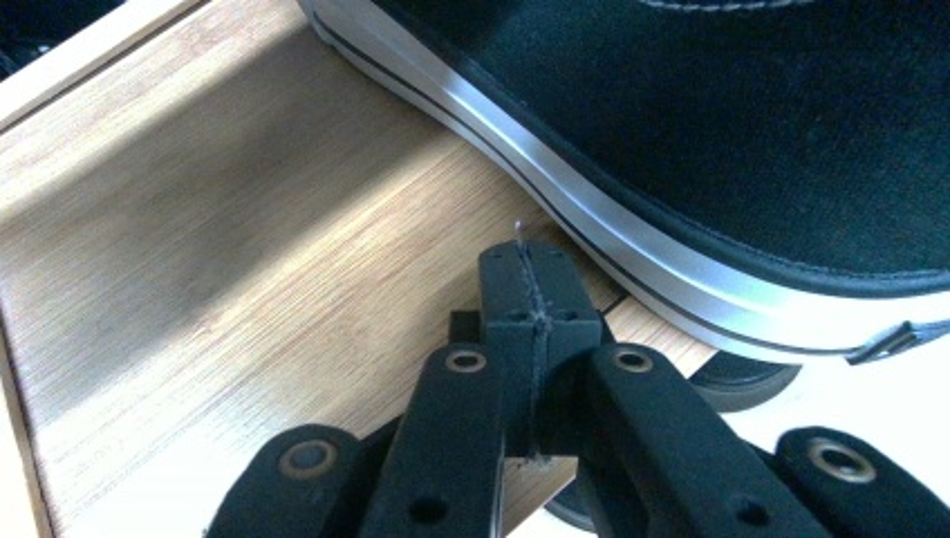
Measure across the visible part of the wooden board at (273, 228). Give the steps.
True size ≈ 13.6 cm
Endpoints: (16, 371), (448, 132)
Size in pixels = √((448 − 16)² + (371 − 132)²) = 494 px
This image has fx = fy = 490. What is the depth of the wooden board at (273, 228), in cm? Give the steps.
Depth = focal length × true size / size in pixels = 490 × 13.6 / 494 = 13.5 cm
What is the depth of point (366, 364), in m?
0.12
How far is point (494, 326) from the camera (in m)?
0.08
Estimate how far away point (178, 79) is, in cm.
17.0
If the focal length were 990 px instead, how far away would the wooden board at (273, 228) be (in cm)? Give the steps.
Depth = focal length × true size / size in pixels = 990 × 13.6 / 494 = 27.3 cm
